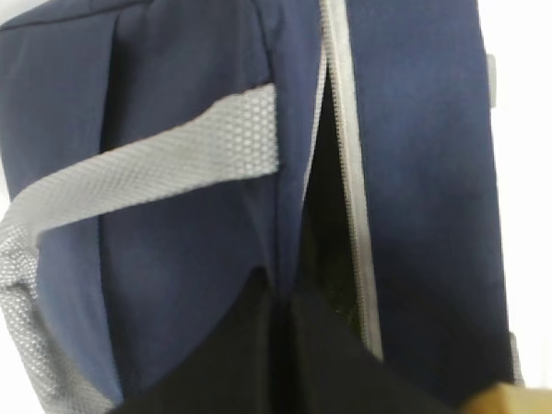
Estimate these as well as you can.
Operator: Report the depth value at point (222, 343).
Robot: Around 0.080 m
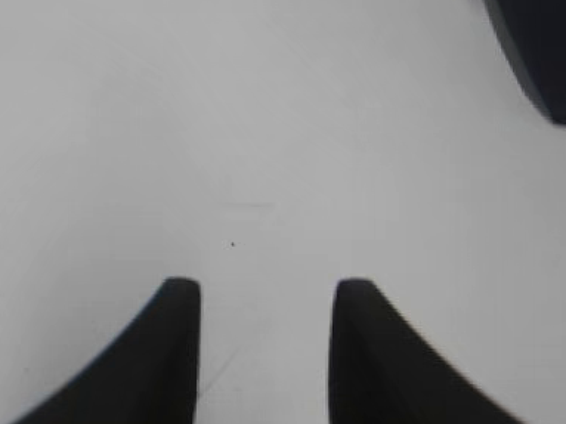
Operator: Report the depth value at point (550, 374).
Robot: Around 0.391 m
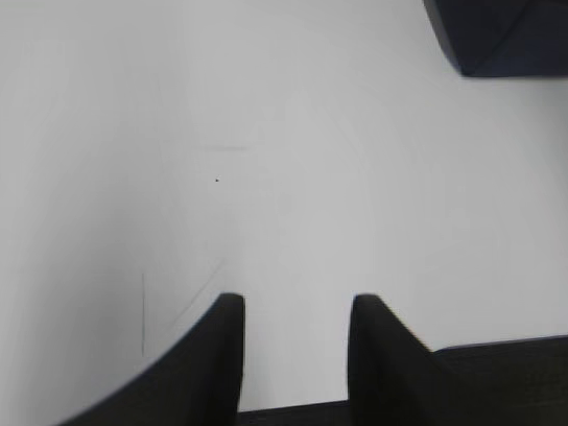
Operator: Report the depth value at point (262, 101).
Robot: Around 0.431 m
